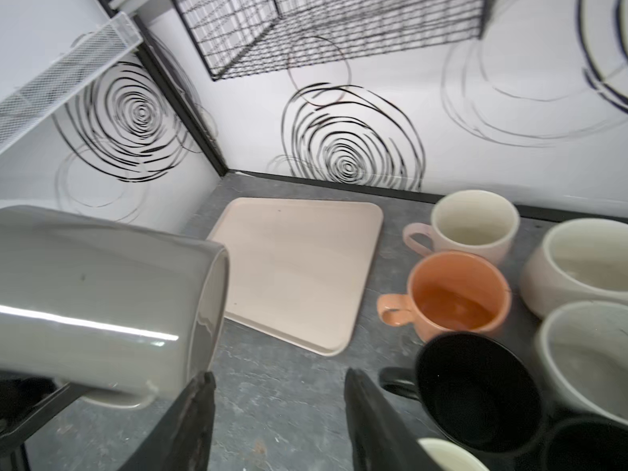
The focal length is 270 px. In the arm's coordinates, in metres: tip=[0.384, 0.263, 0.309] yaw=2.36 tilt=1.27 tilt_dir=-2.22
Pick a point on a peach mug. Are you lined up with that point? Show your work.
Peach mug: at (459, 292)
Where the gripper would land if it went straight down: (384, 467)
Offset right in the image ≈ 0.137 m
Offset up in the image ≈ 0.149 m
Image right, in the arm's axes = (cos(yaw), sin(yaw)) = (cos(2.36), sin(2.36)) = (-0.710, 0.704)
Image up, in the arm's axes = (-sin(yaw), cos(yaw)) = (-0.704, -0.710)
Move = offset right · image right + offset up · image up = 0.137 · (-0.710, 0.704) + 0.149 · (-0.704, -0.710) = (-0.202, -0.009) m
New position = tip + move = (0.384, 0.263) + (-0.202, -0.009) = (0.182, 0.254) m
Distance to move = √((-0.202)² + (-0.009)²) = 0.202 m
Lined up (within 0.02 m)? 0.202 ≥ 0.02, so no
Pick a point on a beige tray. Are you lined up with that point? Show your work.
Beige tray: at (299, 245)
Where the gripper would land if it went straight down: (384, 467)
Offset right in the image ≈ -0.072 m
Offset up in the image ≈ 0.314 m
Image right, in the arm's axes = (cos(yaw), sin(yaw)) = (cos(2.36), sin(2.36)) = (-0.710, 0.704)
Image up, in the arm's axes = (-sin(yaw), cos(yaw)) = (-0.704, -0.710)
Move = offset right · image right + offset up · image up = -0.072 · (-0.710, 0.704) + 0.314 · (-0.704, -0.710) = (-0.170, -0.274) m
New position = tip + move = (0.384, 0.263) + (-0.170, -0.274) = (0.214, -0.011) m
Distance to move = √((-0.170)² + (-0.274)²) = 0.322 m
Lined up (within 0.02 m)? 0.322 ≥ 0.02, so no
